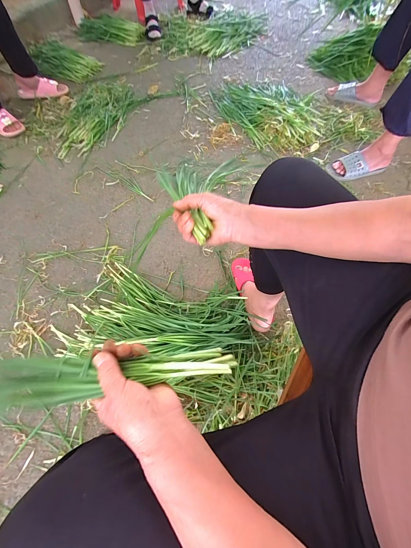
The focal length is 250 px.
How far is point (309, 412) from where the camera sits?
29.0 cm

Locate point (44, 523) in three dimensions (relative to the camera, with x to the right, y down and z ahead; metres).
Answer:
(-0.128, 0.198, 0.195)

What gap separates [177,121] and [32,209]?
718 mm

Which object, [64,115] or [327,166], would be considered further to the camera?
[64,115]

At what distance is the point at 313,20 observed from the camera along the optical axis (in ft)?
3.828

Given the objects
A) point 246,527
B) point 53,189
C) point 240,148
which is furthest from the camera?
point 240,148

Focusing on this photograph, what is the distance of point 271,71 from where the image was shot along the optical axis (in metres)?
1.186

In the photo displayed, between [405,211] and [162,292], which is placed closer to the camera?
[405,211]

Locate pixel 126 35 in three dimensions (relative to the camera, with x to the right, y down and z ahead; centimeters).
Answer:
(-41.1, -124.1, 127.6)

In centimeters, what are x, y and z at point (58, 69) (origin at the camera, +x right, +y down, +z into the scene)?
(-72.6, -101.1, 121.1)

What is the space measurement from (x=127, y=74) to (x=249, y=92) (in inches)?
24.31

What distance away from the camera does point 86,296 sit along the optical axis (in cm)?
77.7

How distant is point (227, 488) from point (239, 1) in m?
1.882

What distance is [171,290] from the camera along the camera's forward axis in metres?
0.795

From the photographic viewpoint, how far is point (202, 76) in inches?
47.56

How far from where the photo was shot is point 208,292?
0.789 metres

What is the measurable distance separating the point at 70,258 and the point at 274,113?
3.263 feet

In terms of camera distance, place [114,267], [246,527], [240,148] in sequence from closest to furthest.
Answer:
[246,527], [114,267], [240,148]

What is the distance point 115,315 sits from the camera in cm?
72.1

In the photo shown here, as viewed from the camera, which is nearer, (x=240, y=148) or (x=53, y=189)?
(x=53, y=189)

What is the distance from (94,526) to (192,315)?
0.530m

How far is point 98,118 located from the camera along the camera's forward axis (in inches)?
42.76

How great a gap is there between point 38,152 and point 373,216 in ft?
4.080
